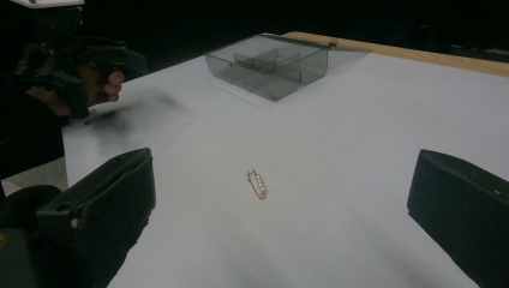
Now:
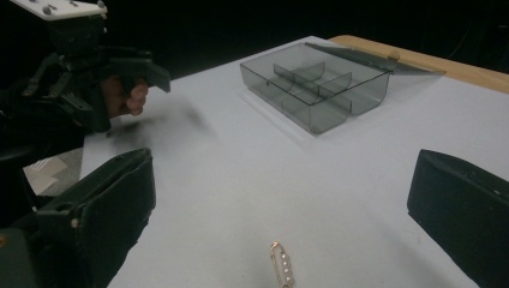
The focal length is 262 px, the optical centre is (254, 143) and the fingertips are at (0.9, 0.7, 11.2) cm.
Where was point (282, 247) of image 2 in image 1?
[255, 172]
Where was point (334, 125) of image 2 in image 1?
[289, 92]
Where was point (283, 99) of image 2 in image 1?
[245, 75]
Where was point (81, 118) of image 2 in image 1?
[71, 91]
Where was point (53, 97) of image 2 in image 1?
[43, 75]
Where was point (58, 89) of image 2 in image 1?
[46, 69]
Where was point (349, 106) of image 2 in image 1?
[299, 76]
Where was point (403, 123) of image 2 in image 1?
[342, 86]
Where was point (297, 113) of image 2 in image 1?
[258, 88]
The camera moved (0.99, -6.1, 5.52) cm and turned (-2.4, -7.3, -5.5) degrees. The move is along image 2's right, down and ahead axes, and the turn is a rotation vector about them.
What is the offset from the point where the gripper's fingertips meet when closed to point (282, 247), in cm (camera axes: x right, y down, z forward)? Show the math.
Same point in image 1: (255, 172)
Lens distortion: small
Without the rotation = (255, 172) rotated by (2.4, 7.3, 5.5) degrees = (286, 163)
Shift in y = 163 - 247 = -84 px
Pixels from centre = 163 - 143 = 20 px
Depth = (focal length · move down - pixels from centre · move ahead) / shift = (262 · (-6.1) - 20 · 5.52) / (-84) = (-1598.2 - 110.4) / (-84) = -1708.6 / (-84) = 20.3 cm
Right of the camera = (x - centre x) · depth / focal length = (282 - 254) · 20.3 / 262 = 2.2 cm
Down from the camera = (y - centre y) · depth / focal length = (247 - 143) · 20.3 / 262 = 8.1 cm
Offset = (right, down, depth) - fingertips = (2.2, 8.1, 20.3) - (0.9, 0.7, 11.2) = (1.3, 7.4, 9.1) cm
Between the fingers? no
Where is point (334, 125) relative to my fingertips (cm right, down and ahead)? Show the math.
Same point in image 1: (289, 92)
Lens distortion: small
Without the rotation = (289, 92) rotated by (2.4, 7.3, 5.5) degrees = (330, 84)
Shift in y = 84 - 125 = -41 px
Pixels from centre = 84 - 143 = -59 px
Depth = (focal length · move down - pixels from centre · move ahead) / shift = (262 · (-6.1) - (-59) · 5.52) / (-41) = (-1598.2 - (-325.68)) / (-41) = -1272.52 / (-41) = 31.0 cm
Right of the camera = (x - centre x) · depth / focal length = (334 - 254) · 31.0 / 262 = 9.5 cm
Down from the camera = (y - centre y) · depth / focal length = (125 - 143) · 31.0 / 262 = -2.1 cm
Offset = (right, down, depth) - fingertips = (9.5, -2.1, 31.0) - (0.9, 0.7, 11.2) = (8.6, -2.8, 19.8) cm
Between the fingers? no
